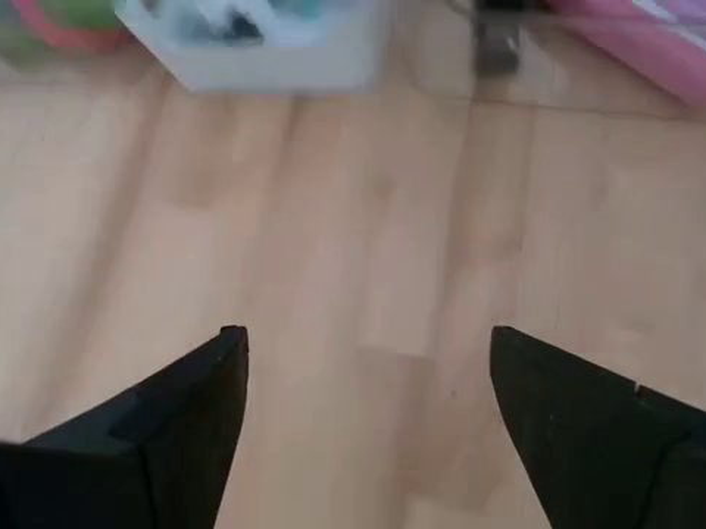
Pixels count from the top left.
What depth would a depth sensor at the camera report for point (177, 299)?
(A) 342 mm
(B) 543 mm
(C) 136 mm
(D) 216 mm
(A)
camera to point (522, 184) distance pls
(A) 558 mm
(B) 326 mm
(C) 955 mm
(B)
Find the depth of point (699, 297).
(A) 281 mm
(B) 539 mm
(A)
Find the distance between point (602, 174) and the camera.
(A) 488 mm
(B) 318 mm
(B)
Less than 520 mm between the lens and point (489, 404)?
(A) Yes
(B) No
(A)
How far away from the viewer does point (315, 459) sit?
(A) 188 mm
(B) 285 mm
(B)
Give the depth of point (277, 152) relative to the camera.
(A) 373 mm
(B) 789 mm
(A)
